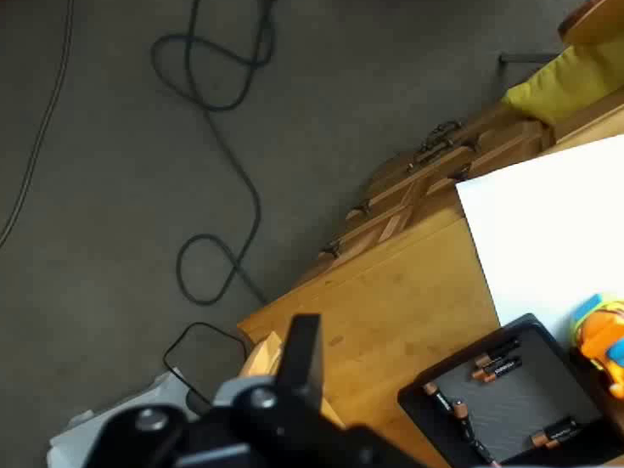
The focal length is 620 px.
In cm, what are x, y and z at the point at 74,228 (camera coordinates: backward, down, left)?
(-179.0, -1.4, 64.6)

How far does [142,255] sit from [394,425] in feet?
3.907

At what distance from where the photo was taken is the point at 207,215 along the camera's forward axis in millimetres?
1640

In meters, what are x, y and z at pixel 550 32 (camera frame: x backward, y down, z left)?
(-1.216, -0.402, -0.476)

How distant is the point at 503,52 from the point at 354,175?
1.400 feet

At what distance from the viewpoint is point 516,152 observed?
0.604 m

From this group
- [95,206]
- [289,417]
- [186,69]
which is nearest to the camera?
[289,417]

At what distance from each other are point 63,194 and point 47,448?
0.954 metres

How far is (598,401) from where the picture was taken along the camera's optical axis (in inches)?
23.31

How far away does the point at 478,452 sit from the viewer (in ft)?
2.202

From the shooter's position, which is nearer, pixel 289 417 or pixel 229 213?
pixel 289 417

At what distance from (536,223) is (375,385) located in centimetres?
26.3

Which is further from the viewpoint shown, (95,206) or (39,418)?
(39,418)

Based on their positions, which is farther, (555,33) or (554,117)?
(555,33)

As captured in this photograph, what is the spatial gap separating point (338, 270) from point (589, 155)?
27.5cm

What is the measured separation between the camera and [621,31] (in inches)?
27.52

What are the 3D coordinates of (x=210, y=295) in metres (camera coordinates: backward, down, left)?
(-1.733, 0.168, 0.274)

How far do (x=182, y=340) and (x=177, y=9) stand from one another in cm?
88.8

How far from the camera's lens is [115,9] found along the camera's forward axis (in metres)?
1.518

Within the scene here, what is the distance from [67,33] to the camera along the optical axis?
1580 millimetres

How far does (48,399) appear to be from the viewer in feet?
6.835

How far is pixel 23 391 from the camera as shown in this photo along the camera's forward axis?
2.109 meters

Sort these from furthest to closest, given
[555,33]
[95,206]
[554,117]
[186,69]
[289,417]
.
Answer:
1. [95,206]
2. [186,69]
3. [555,33]
4. [554,117]
5. [289,417]
